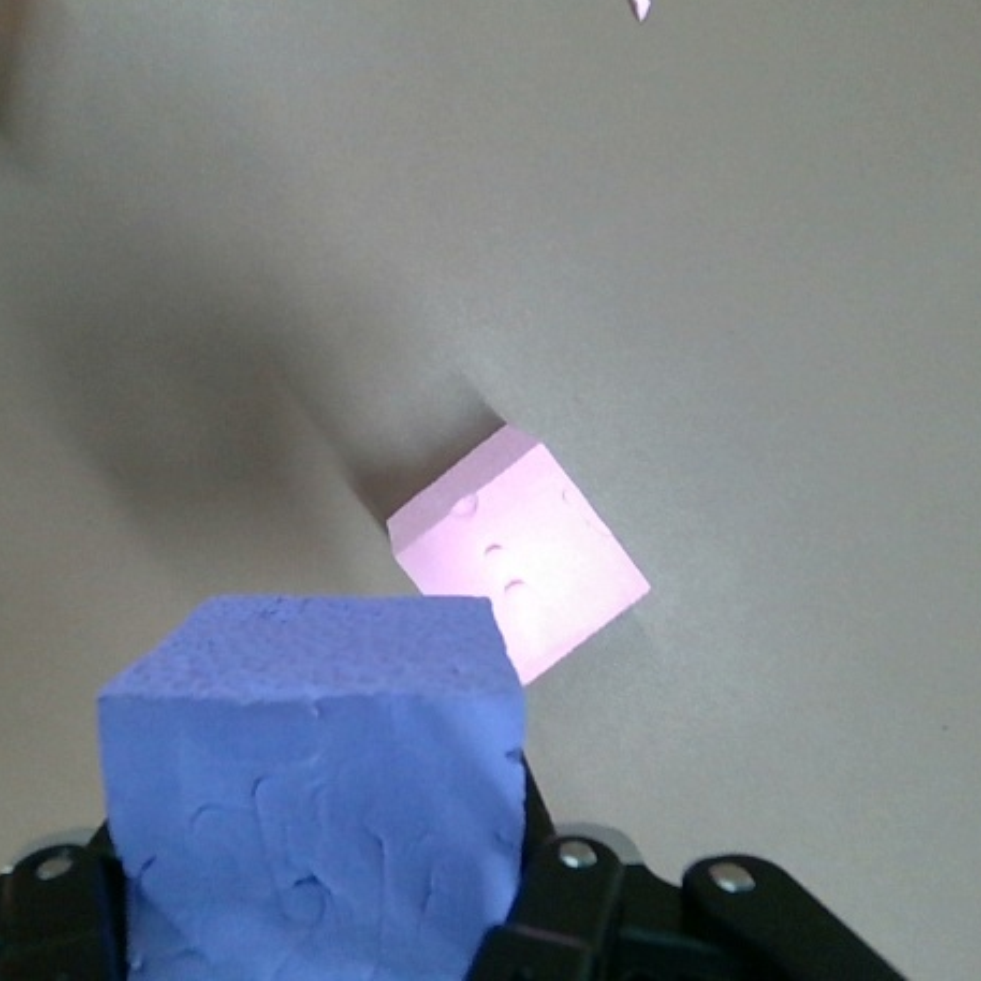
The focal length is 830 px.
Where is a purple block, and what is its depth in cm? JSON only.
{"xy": [312, 756], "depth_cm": 11.9}
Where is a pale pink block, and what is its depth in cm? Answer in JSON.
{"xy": [503, 529], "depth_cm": 26.4}
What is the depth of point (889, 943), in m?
0.342
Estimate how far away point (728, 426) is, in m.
0.318
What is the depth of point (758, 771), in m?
0.333
